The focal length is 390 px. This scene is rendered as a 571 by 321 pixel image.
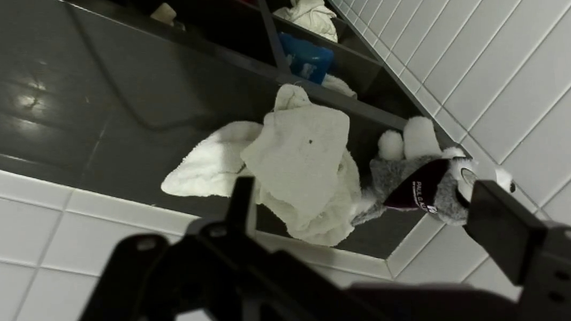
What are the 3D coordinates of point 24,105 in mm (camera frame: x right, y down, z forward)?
(-252, -54, 383)

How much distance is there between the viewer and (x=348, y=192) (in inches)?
17.65

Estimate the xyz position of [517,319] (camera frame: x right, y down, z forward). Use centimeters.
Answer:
(4.4, 3.0, 7.4)

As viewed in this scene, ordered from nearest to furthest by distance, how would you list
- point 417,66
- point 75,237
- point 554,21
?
1. point 75,237
2. point 554,21
3. point 417,66

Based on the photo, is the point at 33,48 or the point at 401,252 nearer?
the point at 33,48

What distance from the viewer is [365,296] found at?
0.286 feet

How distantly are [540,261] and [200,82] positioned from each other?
348 millimetres

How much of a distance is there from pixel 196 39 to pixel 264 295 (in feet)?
1.13

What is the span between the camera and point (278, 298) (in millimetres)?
83

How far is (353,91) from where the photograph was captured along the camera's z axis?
76.3 centimetres

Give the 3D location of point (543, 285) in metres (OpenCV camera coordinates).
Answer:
(0.057, 0.028, 0.086)

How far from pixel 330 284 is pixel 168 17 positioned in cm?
65.2

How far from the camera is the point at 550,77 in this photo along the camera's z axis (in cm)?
44.0

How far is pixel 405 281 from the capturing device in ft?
1.89

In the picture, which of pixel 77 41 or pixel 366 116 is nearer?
pixel 77 41

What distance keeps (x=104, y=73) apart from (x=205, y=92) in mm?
96

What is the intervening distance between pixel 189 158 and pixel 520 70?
0.41 meters

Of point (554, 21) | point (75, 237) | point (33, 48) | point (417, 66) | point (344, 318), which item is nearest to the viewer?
point (344, 318)

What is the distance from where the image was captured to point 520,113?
1.527 feet

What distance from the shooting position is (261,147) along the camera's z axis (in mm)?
367

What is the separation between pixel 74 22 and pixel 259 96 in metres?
0.18

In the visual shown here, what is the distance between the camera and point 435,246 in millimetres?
546

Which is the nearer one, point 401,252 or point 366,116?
point 366,116
